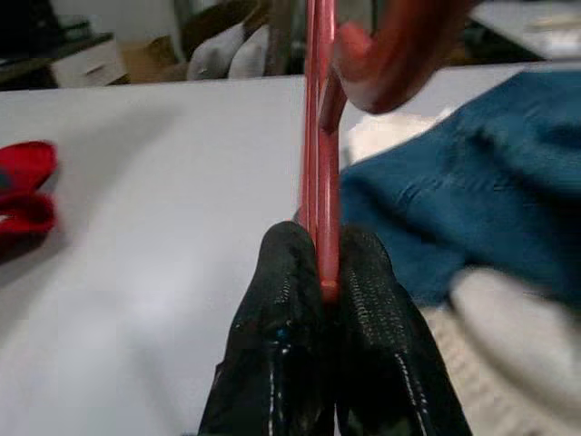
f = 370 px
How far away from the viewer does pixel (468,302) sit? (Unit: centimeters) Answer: 18.5
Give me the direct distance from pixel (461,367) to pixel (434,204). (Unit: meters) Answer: 0.091
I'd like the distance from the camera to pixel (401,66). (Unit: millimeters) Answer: 57
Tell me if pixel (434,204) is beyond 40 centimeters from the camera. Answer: No.
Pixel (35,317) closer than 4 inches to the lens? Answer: No.
